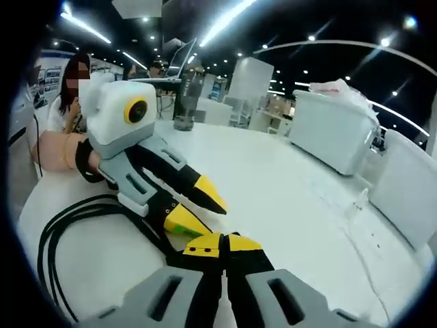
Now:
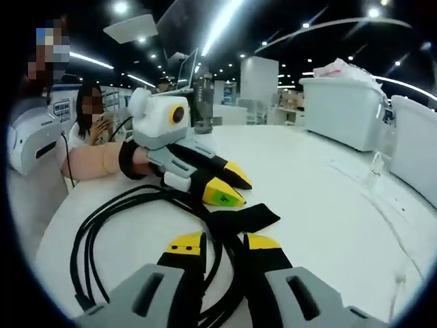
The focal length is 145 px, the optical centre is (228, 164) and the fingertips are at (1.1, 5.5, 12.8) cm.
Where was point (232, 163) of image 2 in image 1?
[205, 178]
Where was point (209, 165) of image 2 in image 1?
[176, 180]
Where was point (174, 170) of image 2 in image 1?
[128, 192]
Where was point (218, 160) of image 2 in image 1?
[187, 173]
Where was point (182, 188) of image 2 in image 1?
[139, 212]
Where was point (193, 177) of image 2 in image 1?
[151, 203]
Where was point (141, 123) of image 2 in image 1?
[94, 121]
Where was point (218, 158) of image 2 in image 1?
[189, 170]
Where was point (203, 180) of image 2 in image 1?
[162, 207]
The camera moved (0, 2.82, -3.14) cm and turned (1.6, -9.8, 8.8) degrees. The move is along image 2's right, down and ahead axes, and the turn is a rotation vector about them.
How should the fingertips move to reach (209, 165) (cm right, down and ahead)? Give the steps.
In image 1: (176, 180)
Lens distortion: small
Without the rotation = (176, 180) rotated by (-1.6, 9.8, -8.8) degrees = (206, 189)
Shift in y = 189 - 165 = 24 px
Pixels from centre = 189 - 164 = 25 px
Depth = (focal length * move down - pixels from centre * move ahead) / shift = (145 * 2.82 - 25 * (-3.14)) / 24 = (408.9 - (-78.5)) / 24 = 487.4 / 24 = 20.3 cm
Right of the camera = (x - centre x) * depth / focal length = (209 - 228) * 20.3 / 145 = -2.7 cm
Down from the camera = (y - centre y) * depth / focal length = (165 - 164) * 20.3 / 145 = 0.1 cm
From the fingertips = (right, down, depth) - fingertips = (-2.7, 0.1, 20.3) - (1.1, 5.5, 12.8) = (-3.8, -5.4, 7.5) cm
Would closing now pinch that exact spot? no
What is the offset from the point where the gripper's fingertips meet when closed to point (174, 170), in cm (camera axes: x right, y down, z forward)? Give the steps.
In image 1: (128, 192)
Lens distortion: too large to triangulate
Depth by eye ~ 16.0 cm
Right of the camera ~ -6.3 cm
Down from the camera ~ 0.7 cm
From the fingertips = (right, down, depth) - fingertips = (-6.3, 0.7, 16.0) - (1.1, 5.5, 12.8) = (-7.4, -4.8, 3.2) cm
Would closing now pinch that exact spot? no
